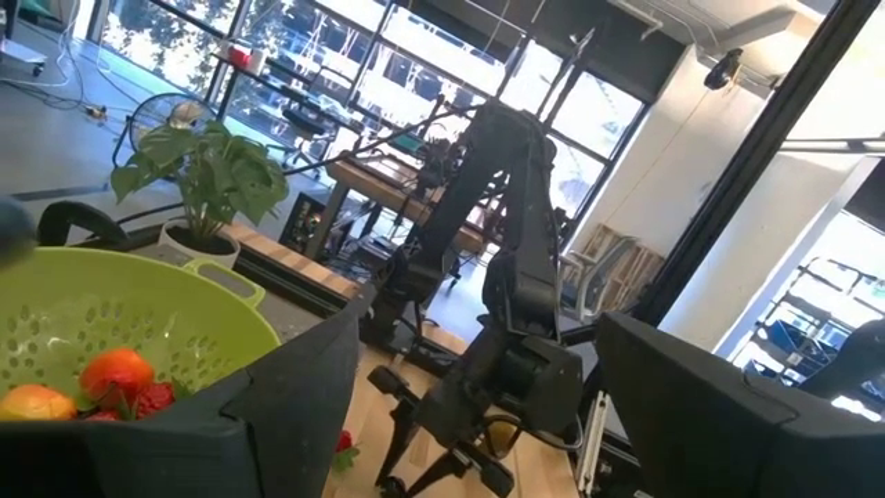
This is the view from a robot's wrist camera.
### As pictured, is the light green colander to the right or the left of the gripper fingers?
Left

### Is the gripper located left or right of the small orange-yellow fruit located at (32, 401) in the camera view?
Right

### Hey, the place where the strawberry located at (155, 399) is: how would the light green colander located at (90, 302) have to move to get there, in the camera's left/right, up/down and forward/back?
36 mm to the right; 54 mm down; 0 mm forward

